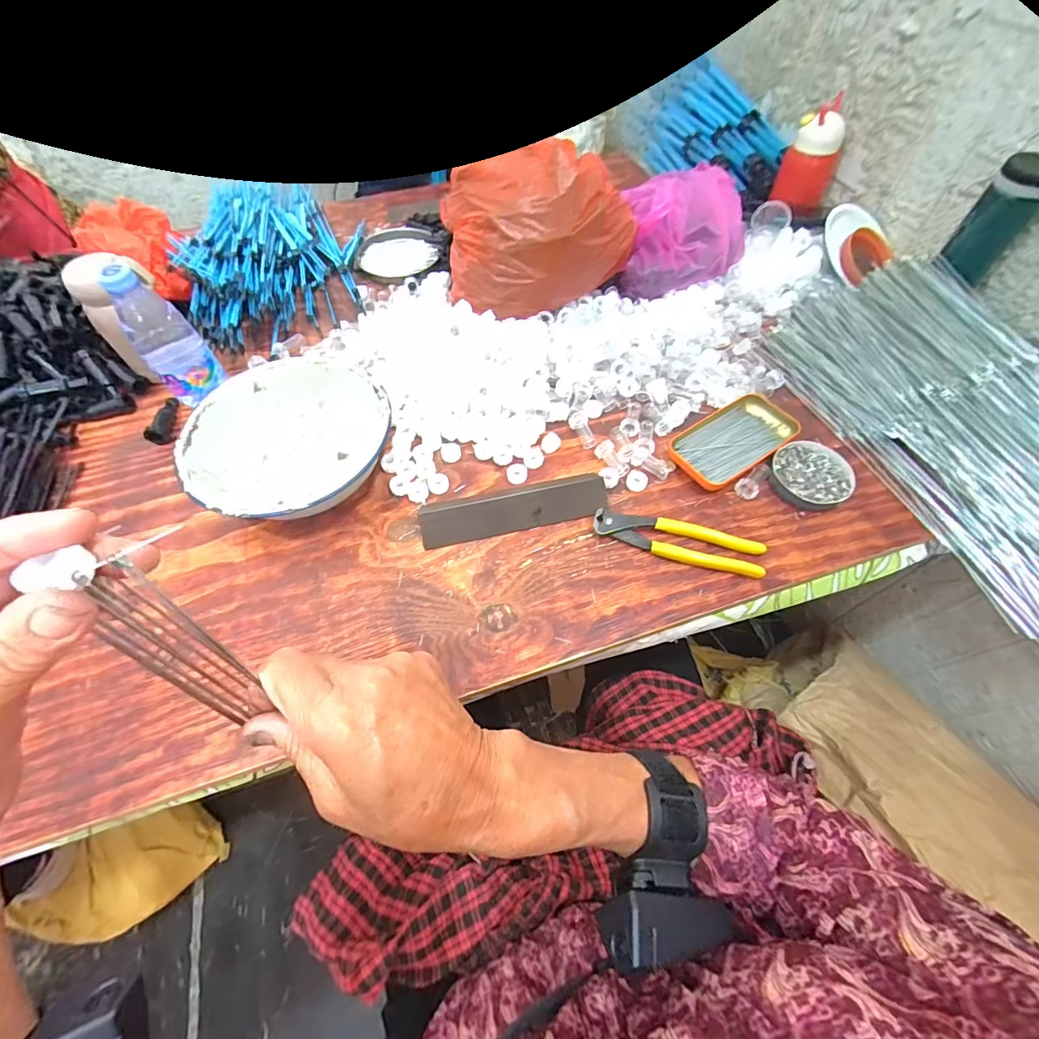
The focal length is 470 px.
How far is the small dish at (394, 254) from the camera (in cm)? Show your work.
Opposite edges: (355, 263), (444, 244)
Actual size across the view ≈ 14.3 cm
Apparent size = √((444 − 355)² + (263 − 244)²) = 91 px
Distance = focal length × actual size ÷ apparent size = 470 × 14.3 ÷ 91 = 73.9 cm
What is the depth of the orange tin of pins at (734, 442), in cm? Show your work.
Opposite edges: (685, 474), (778, 407)
Actual size across the view ≈ 12.9 cm
Apparent size = √((778 − 685)² + (474 − 407)²) = 115 px
Distance = focal length × actual size ÷ apparent size = 470 × 12.9 ÷ 115 = 52.7 cm
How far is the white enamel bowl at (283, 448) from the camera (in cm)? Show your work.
Opposite edges: (177, 439), (388, 439)
Actual size across the view ≈ 23.2 cm
Apparent size = 388 − 177 = 211 px
Distance = focal length × actual size ÷ apparent size = 470 × 23.2 ÷ 211 = 51.7 cm
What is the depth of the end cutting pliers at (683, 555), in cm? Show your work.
Opposite edges: (593, 529), (763, 567)
Actual size across the view ≈ 17.3 cm
Apparent size = √((763 − 593)² + (567 − 529)²) = 174 px
Distance = focal length × actual size ÷ apparent size = 470 × 17.3 ÷ 174 = 46.7 cm
